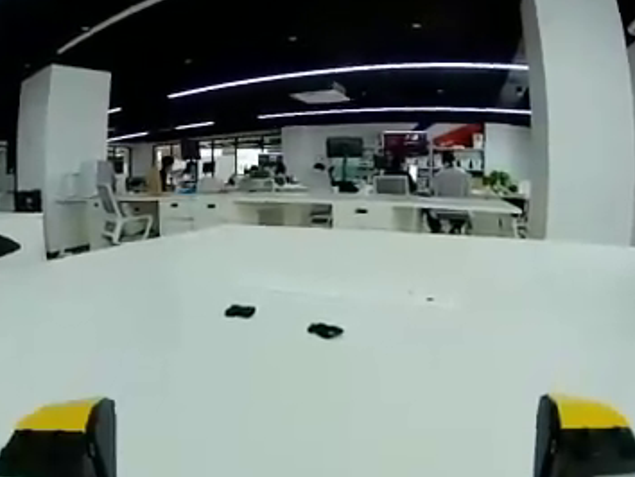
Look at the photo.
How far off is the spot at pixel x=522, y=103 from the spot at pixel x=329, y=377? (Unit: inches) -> around 203 in
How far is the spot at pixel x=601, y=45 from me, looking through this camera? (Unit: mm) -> around 1675 mm
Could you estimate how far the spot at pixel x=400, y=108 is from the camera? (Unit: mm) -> around 4629 mm
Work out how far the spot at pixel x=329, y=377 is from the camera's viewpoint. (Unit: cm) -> around 26 cm
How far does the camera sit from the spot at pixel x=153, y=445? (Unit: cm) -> around 18 cm
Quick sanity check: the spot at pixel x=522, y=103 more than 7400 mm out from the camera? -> no
